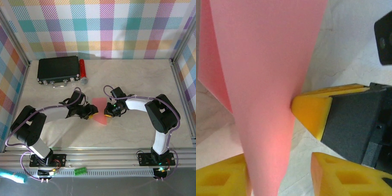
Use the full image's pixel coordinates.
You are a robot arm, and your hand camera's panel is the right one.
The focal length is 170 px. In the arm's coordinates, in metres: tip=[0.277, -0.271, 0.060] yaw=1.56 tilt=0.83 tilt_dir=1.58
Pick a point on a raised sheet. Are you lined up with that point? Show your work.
Raised sheet: pixel (266, 79)
Going straight down, the gripper lands at: (241, 133)
Error right in the picture: about 0.026 m
Error up in the picture: about 0.032 m
Picture right, in the arm's axes = (cos(yaw), sin(yaw)) = (cos(1.56), sin(1.56)) = (0.011, 1.000)
Picture up, in the arm's axes = (-sin(yaw), cos(yaw)) = (-1.000, 0.011)
Move = error right * picture right + error up * picture up = 0.026 * (0.011, 1.000) + 0.032 * (-1.000, 0.011) = (-0.032, 0.026) m
Target = tip + move = (0.277, -0.271) + (-0.032, 0.026) = (0.245, -0.245) m
Length of the move = sqrt((-0.032)^2 + 0.026^2) = 0.041 m
Lined up (within 0.02 m)? 0.041 >= 0.02, so no
